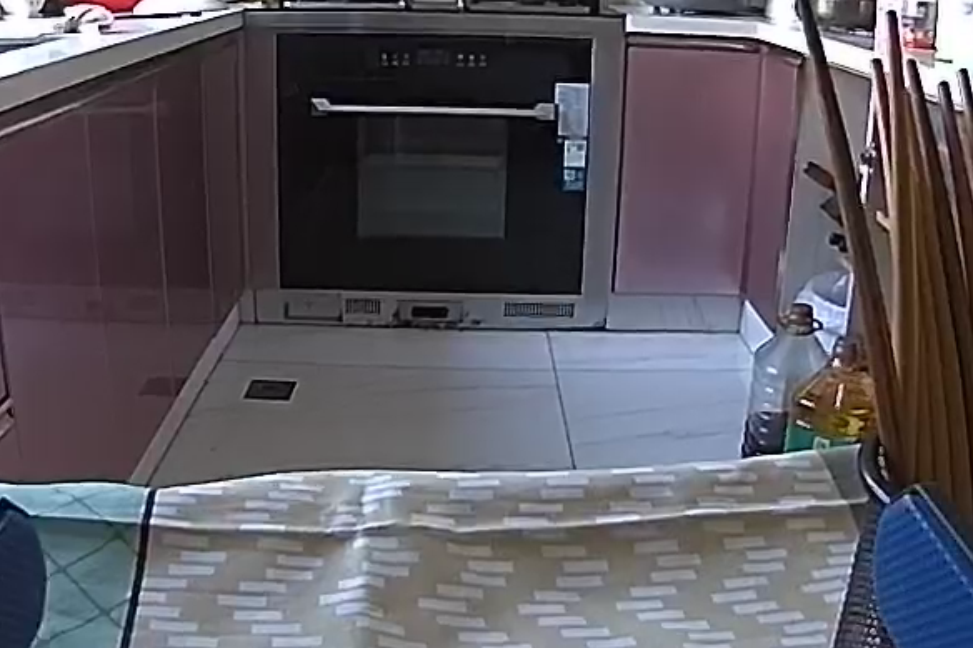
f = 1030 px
- the oven at (435, 177) width: 0.86 m.
